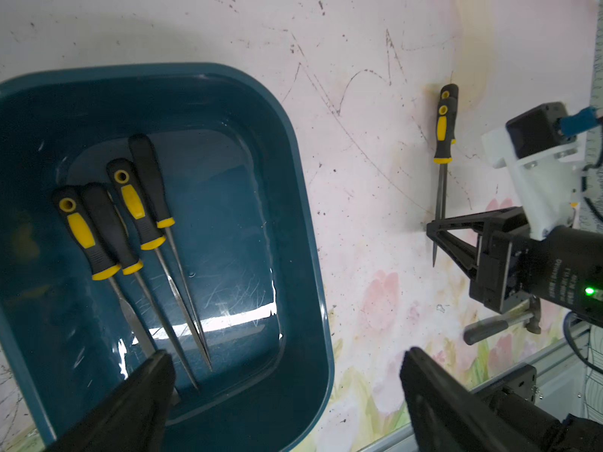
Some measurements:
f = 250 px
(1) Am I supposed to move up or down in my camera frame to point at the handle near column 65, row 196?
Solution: up
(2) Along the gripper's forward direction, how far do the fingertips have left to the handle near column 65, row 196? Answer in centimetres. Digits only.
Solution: 8.7
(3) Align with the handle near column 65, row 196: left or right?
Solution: left
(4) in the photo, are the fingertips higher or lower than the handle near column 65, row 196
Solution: lower
